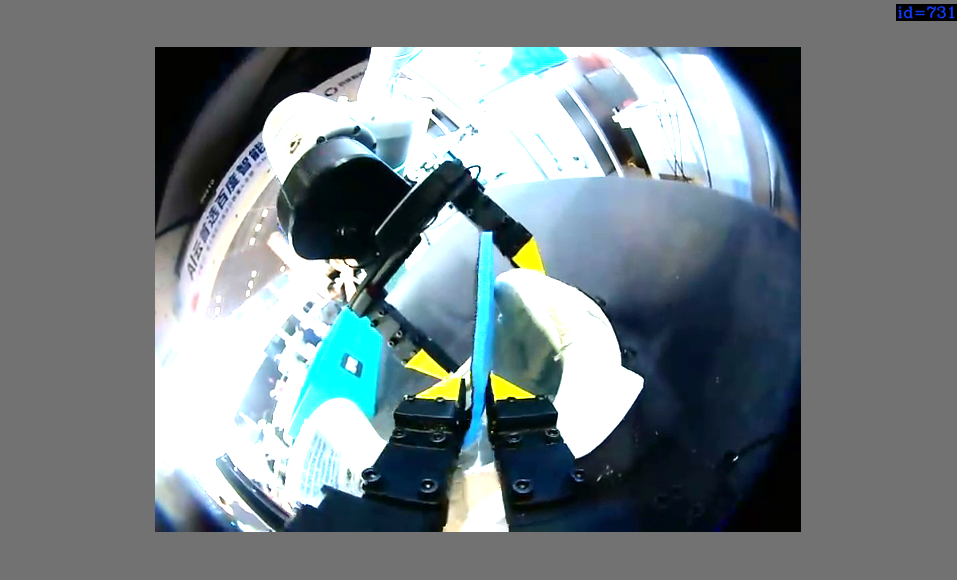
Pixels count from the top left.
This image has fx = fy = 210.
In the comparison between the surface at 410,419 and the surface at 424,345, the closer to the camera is the surface at 410,419.
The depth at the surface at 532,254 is thirteen centimetres.
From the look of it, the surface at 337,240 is ten centimetres from the camera.
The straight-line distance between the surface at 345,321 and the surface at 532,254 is fifty-three centimetres.
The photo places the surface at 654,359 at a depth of twelve centimetres.
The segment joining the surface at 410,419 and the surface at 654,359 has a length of seventeen centimetres.
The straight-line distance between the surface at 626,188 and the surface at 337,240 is thirty-eight centimetres.
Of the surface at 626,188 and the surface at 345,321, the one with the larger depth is the surface at 345,321.
